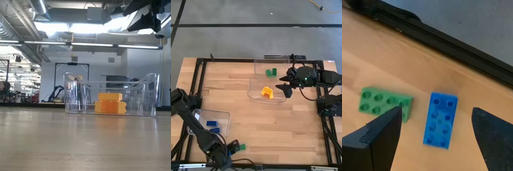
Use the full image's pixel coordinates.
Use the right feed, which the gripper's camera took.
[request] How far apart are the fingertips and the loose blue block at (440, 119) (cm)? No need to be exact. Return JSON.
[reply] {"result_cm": 9}
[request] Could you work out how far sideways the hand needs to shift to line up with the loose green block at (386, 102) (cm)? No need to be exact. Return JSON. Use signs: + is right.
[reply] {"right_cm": -6}
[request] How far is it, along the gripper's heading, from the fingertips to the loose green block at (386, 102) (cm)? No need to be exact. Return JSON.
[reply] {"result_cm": 10}
